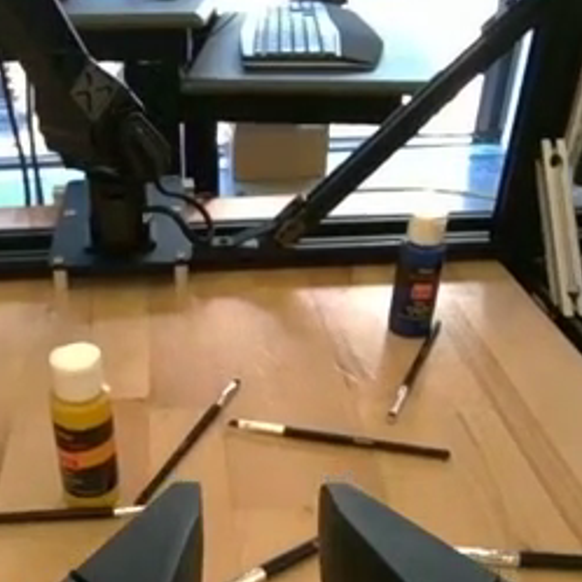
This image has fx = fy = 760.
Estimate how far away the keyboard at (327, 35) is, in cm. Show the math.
Real span ≈ 20.8 cm
Edges: (241, 35), (377, 35)
Span in the image = 377 − 241 = 136 px
Depth = focal length × real span ÷ span in the image = 760 × 20.8 ÷ 136 = 116.2 cm
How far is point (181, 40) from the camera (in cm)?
100.7
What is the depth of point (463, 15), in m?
3.28
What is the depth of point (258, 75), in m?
1.01
